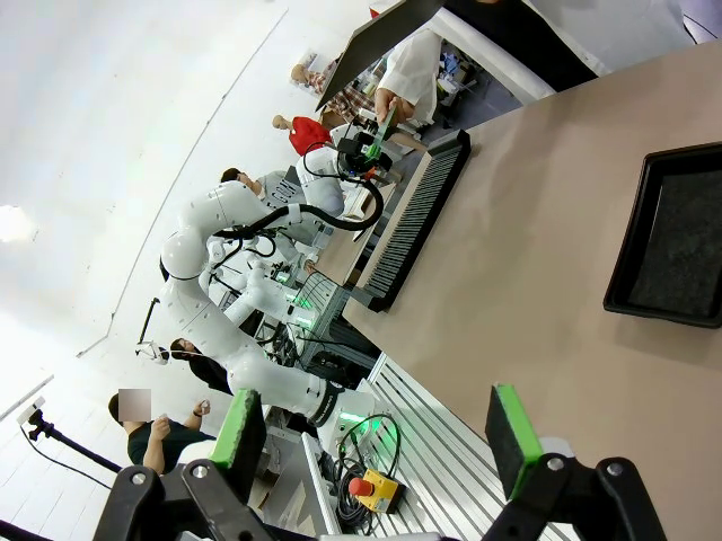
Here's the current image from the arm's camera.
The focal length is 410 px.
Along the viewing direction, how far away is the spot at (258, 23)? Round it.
440 cm
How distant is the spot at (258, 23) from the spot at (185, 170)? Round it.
215 cm
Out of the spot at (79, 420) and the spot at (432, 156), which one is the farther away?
the spot at (79, 420)
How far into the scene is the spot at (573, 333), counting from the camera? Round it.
41 cm
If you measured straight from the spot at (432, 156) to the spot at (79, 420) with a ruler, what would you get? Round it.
367 cm
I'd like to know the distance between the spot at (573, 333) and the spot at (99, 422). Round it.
401 cm
